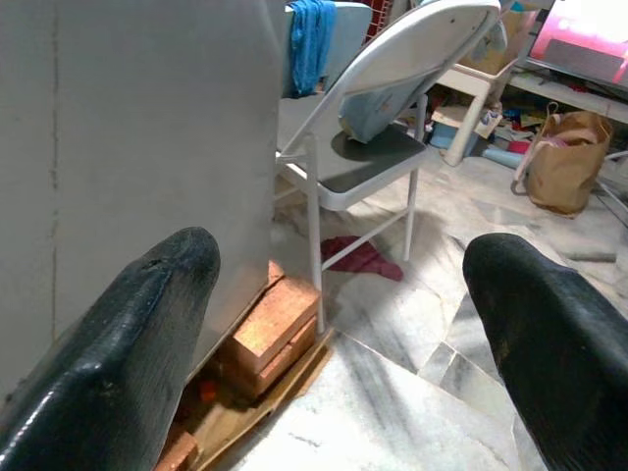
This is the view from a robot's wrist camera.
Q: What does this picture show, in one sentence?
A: It shows a gripper's view of a cluttered indoor room, with a folding chair, some bricks, a cloth on the floor and a brown paper bag.
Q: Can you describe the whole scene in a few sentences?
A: Two dark gripper fingers reach into a cluttered room with a grey and white marble-like floor. A white folding chair with a dark seat stands beside a large pale panel, with reddish bricks at the panel's base and a dark red cloth on the floor. In the background are a brown paper bag, assorted clutter and a lit screen.
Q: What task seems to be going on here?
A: The gripper may be heading to pick up the dark red cloth from the floor, though the photo alone doesn't make the task certain.
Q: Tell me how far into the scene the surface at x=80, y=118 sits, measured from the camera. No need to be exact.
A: Roughly 30 centimetres.
